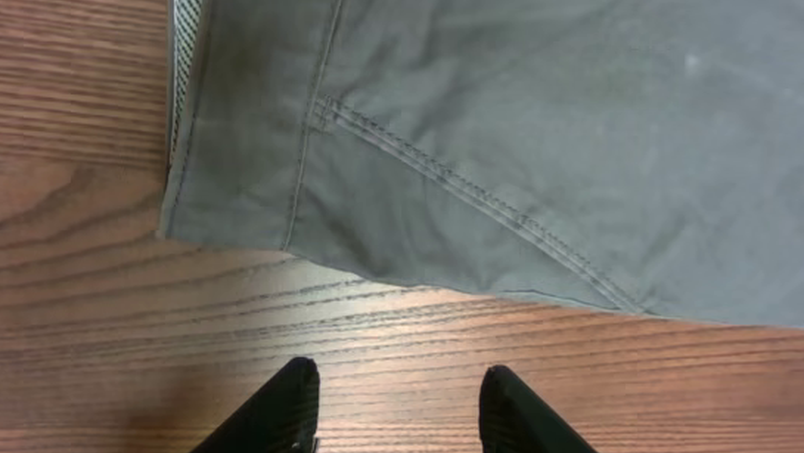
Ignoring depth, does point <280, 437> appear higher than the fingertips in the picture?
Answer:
No.
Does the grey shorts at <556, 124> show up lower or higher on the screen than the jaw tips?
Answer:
In the shot, the grey shorts at <556, 124> appears higher than the jaw tips.
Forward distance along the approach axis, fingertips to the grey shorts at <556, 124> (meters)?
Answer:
Estimated 0.101 meters.
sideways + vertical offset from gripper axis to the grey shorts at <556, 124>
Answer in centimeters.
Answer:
It's 5.7 centimeters to the right and 2.5 centimeters up.
